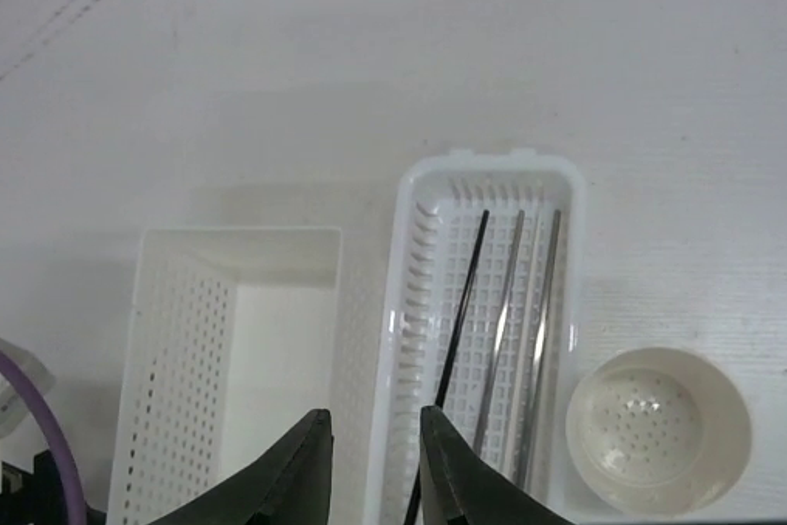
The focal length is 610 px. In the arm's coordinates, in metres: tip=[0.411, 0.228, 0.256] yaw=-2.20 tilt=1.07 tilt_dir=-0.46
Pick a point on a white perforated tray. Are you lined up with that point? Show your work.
White perforated tray: at (446, 191)
Where the gripper would land if lowered straight down: (499, 437)
Gap right in the picture ≈ -0.022 m
Gap up in the picture ≈ 0.146 m
Picture right, in the arm's axes = (cos(yaw), sin(yaw)) = (cos(-2.20), sin(-2.20)) = (-0.589, -0.808)
Picture up, in the arm's axes = (-sin(yaw), cos(yaw)) = (0.808, -0.589)
Move = gap right · picture right + gap up · picture up = -0.022 · (-0.589, -0.808) + 0.146 · (0.808, -0.589) = (0.131, -0.068) m
Target = tip + move = (0.411, 0.228) + (0.131, -0.068) = (0.542, 0.160) m
Length of the move = √(0.131² + (-0.068)²) = 0.148 m
Lined up (within 0.02 m)? 0.148 ≥ 0.02, so no
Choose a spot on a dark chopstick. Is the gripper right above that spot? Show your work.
Dark chopstick: at (409, 524)
Where the gripper would land if lowered straight down: (499, 437)
Gap right in the picture ≈ -0.055 m
Gap up in the picture ≈ -0.050 m
Picture right, in the arm's axes = (cos(yaw), sin(yaw)) = (cos(-2.20), sin(-2.20)) = (-0.589, -0.808)
Picture up, in the arm's axes = (-sin(yaw), cos(yaw)) = (0.808, -0.589)
Move = gap right · picture right + gap up · picture up = -0.055 · (-0.589, -0.808) + (-0.050) · (0.808, -0.589) = (-0.008, 0.074) m
Target = tip + move = (0.411, 0.228) + (-0.008, 0.074) = (0.403, 0.302) m
Length of the move = √((-0.008)² + 0.074²) = 0.074 m
Lined up (within 0.02 m)? 0.074 ≥ 0.02, so no
